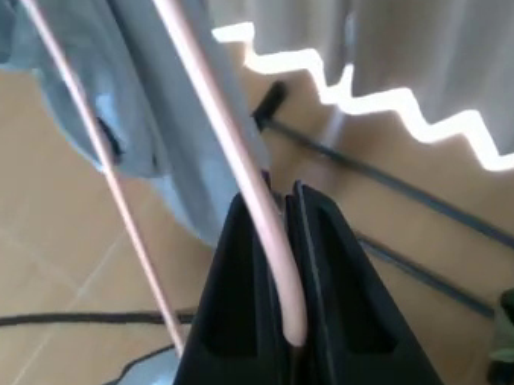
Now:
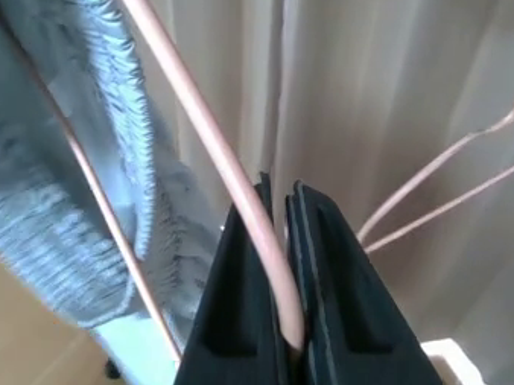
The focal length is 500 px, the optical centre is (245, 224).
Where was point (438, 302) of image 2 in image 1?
out of view
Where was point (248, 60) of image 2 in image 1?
out of view
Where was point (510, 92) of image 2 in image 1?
out of view
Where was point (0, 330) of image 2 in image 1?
[91, 177]
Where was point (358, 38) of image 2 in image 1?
out of view
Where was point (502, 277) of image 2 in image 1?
out of view
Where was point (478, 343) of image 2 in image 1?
out of view
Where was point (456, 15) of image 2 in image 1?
out of view
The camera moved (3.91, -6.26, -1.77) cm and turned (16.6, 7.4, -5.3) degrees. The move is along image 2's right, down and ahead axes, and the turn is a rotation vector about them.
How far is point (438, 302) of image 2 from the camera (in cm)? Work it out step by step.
In image 1: out of view, so can't triangulate
Estimated depth ≈ 104.9 cm
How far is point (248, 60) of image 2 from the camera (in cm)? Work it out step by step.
In image 1: out of view, so can't triangulate
Estimated depth ≈ 81.9 cm
